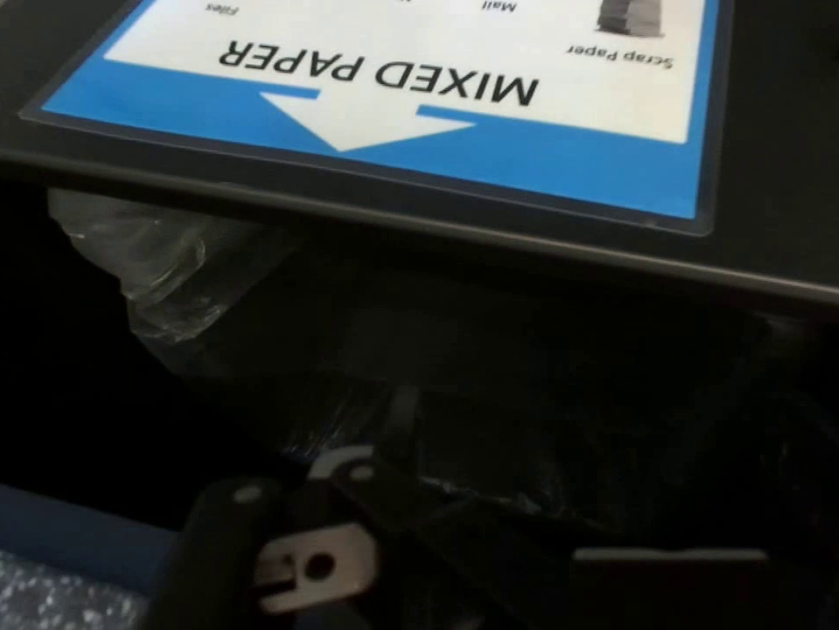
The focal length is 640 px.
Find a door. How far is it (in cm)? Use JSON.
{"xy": [821, 175], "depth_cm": 24.6}
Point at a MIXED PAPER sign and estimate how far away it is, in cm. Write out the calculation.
Position in the image: (401, 105)
Edge pixels: (101, 42), (711, 112)
Size in the image = sqrt((711 - 101)**2 + (112 - 42)**2) = 614 px
True size ~ 28.3 cm
Depth = focal length * true size / size in the image = 640 * 28.3 / 614 = 29.5 cm
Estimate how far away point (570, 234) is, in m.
0.236
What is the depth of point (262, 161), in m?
0.262
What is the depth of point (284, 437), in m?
0.594
